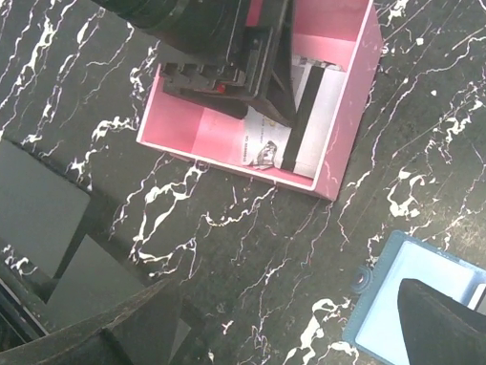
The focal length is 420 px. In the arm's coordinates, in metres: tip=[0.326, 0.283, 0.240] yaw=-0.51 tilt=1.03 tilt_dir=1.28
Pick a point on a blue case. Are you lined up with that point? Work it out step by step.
Blue case: pixel (412, 260)
Going straight down, the gripper lands at: (372, 284)
Offset right in the picture ≈ 0.033 m
Offset up in the picture ≈ 0.019 m
Picture right, in the arm's axes = (cos(yaw), sin(yaw)) = (cos(-0.51), sin(-0.51)) = (0.873, -0.488)
Picture up, in the arm's axes = (-sin(yaw), cos(yaw)) = (0.488, 0.873)
Move = offset right × picture right + offset up × picture up = 0.033 × (0.873, -0.488) + 0.019 × (0.488, 0.873) = (0.038, 0.000) m
Goal = tip + move = (0.326, 0.283) + (0.038, 0.000) = (0.364, 0.283) m
Distance to move = √(0.038² + 0.000²) = 0.038 m
Lined up (within 0.02 m)? 0.038 ≥ 0.02, so no
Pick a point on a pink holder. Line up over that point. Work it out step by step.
Pink holder: pixel (184, 129)
Going straight down, the gripper lands at: (372, 284)
Offset right in the picture ≈ -0.175 m
Offset up in the picture ≈ 0.151 m
Picture right, in the arm's axes = (cos(yaw), sin(yaw)) = (cos(-0.51), sin(-0.51)) = (0.873, -0.488)
Picture up, in the arm's axes = (-sin(yaw), cos(yaw)) = (0.488, 0.873)
Move = offset right × picture right + offset up × picture up = -0.175 × (0.873, -0.488) + 0.151 × (0.488, 0.873) = (-0.079, 0.217) m
Goal = tip + move = (0.326, 0.283) + (-0.079, 0.217) = (0.247, 0.500) m
Distance to move = √((-0.079)² + 0.217²) = 0.231 m
Already lined up (within 0.02 m)? 0.231 ≥ 0.02, so no
